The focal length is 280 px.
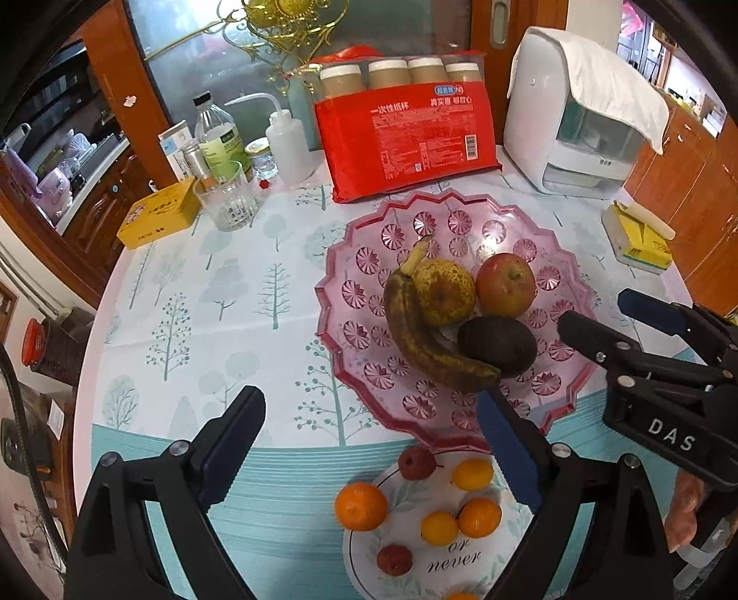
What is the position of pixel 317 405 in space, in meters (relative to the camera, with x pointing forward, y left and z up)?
(0.268, 0.049, -0.092)

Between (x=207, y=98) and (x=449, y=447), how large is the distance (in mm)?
554

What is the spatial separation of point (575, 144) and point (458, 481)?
47.9 centimetres

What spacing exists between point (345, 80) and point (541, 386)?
0.412 metres

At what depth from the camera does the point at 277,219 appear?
39.8cm

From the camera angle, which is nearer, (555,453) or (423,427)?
(555,453)

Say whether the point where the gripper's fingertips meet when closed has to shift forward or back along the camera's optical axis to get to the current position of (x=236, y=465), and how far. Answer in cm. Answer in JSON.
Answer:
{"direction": "back", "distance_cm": 5.1}

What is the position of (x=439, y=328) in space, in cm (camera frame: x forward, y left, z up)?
(27.9, -7.3, -1.6)

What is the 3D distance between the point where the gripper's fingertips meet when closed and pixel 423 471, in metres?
0.135

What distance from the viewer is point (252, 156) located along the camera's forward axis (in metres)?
0.413

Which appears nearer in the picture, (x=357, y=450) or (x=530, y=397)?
(x=530, y=397)

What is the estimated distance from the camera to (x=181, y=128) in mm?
383

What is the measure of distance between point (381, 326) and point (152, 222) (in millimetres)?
453

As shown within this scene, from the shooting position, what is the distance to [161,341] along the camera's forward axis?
0.313 meters

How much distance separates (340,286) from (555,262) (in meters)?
0.237

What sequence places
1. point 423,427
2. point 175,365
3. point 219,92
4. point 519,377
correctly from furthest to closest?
point 219,92, point 175,365, point 519,377, point 423,427

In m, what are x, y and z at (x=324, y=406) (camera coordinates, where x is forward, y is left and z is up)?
(0.267, 0.042, -0.092)

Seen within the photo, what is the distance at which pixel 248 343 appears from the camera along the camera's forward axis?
305 mm

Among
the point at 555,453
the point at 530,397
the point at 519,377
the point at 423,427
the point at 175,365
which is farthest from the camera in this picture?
the point at 175,365

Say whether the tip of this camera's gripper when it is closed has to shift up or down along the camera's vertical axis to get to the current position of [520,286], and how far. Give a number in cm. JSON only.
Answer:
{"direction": "up", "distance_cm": 6.0}

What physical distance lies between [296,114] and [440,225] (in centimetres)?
38.5

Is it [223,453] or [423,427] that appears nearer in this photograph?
[223,453]

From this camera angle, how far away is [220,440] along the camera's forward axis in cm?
7.3

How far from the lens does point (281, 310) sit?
12.67 inches

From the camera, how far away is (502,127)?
43.2 centimetres

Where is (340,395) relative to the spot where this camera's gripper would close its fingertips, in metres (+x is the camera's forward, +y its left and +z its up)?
(0.141, 0.026, -0.047)

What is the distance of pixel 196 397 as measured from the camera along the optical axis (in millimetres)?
276
